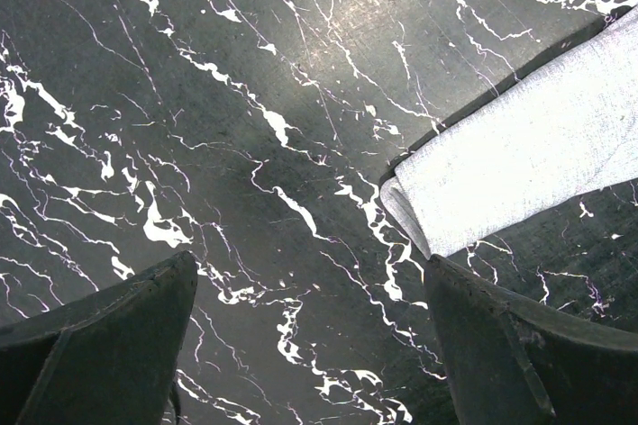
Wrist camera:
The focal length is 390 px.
What is the distance between the camera and the cloth at <596, 123>? No need to be exact.
Answer:
24 centimetres
The cloth at <596, 123> sideways from the fingers: how far? No need to be exact.
Answer:
right by 18 centimetres
